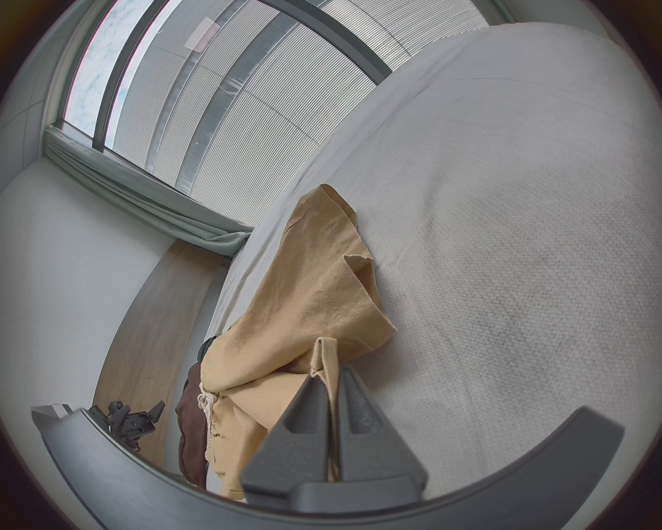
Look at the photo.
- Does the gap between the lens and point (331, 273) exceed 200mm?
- no
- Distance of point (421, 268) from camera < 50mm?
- no
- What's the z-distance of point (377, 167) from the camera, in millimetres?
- roughly 232mm
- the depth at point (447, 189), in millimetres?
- roughly 122mm
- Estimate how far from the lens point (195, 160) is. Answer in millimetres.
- roughly 866mm
